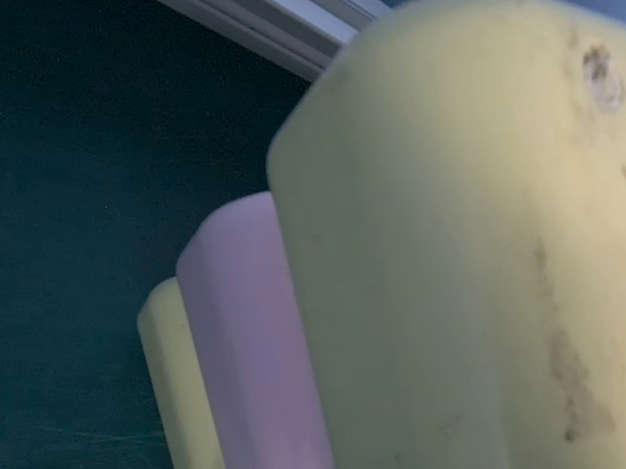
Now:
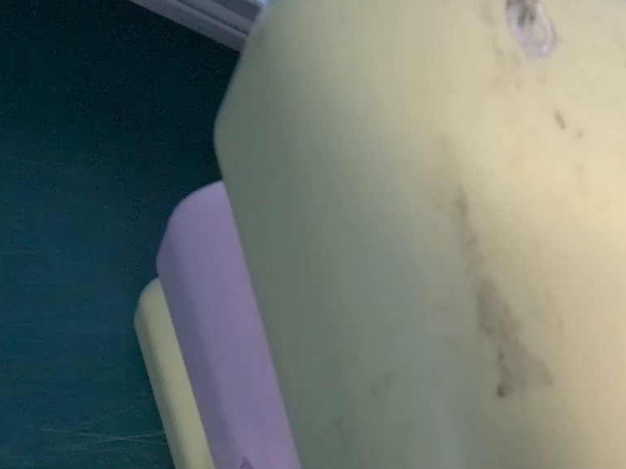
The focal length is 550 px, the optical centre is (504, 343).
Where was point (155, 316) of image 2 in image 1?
[165, 318]
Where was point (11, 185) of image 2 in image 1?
[11, 175]
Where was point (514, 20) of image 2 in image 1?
[589, 76]
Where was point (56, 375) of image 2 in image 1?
[52, 372]
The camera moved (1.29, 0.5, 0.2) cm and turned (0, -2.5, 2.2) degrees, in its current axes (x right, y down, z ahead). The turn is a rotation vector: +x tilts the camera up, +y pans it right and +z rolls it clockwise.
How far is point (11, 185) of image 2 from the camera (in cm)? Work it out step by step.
Match in image 1: (11, 175)
Lens distortion: small, but non-square pixels can throw off triangulation
Depth ≈ 21.8 cm
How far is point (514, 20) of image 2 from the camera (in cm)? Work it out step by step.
Match in image 1: (589, 76)
Lens distortion: small, but non-square pixels can throw off triangulation
Depth ≈ 8.4 cm
